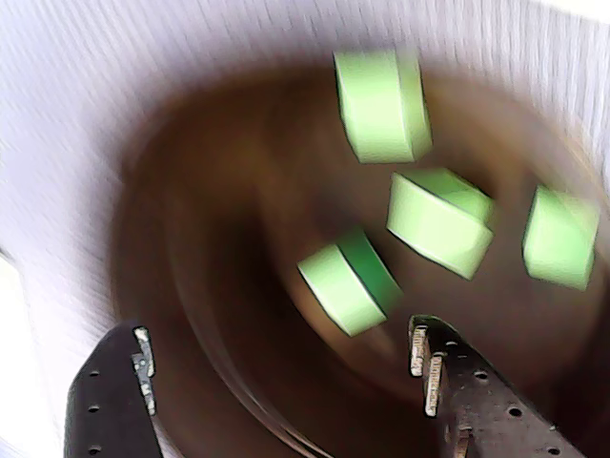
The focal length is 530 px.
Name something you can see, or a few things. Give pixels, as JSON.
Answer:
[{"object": "black recipient", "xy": [220, 219]}]

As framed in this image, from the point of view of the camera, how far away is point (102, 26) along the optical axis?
0.232 metres

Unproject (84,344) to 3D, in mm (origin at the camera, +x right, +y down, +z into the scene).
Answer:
(-203, 93, 353)

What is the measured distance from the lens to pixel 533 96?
0.196 meters

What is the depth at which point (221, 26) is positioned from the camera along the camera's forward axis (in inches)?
8.65

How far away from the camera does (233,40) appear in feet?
0.728

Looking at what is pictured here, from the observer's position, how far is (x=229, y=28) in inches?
8.63

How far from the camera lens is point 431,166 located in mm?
237

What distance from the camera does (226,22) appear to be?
21.8cm

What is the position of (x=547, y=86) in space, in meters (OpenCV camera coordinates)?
(0.084, -0.057, 0.193)

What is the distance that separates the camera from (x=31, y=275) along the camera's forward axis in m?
0.329
